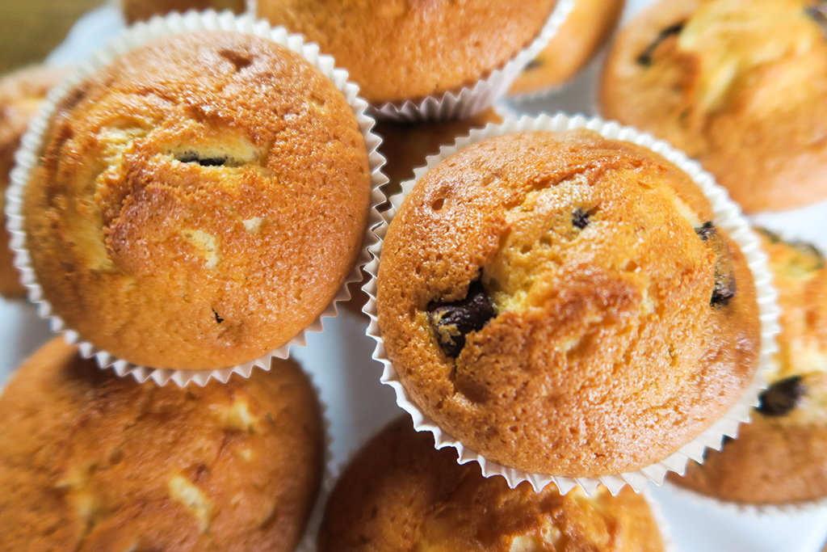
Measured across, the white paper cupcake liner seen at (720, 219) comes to 71 millimeters.
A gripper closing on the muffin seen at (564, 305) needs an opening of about 63 millimeters.
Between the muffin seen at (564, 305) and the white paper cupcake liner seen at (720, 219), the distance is 55 millimeters.
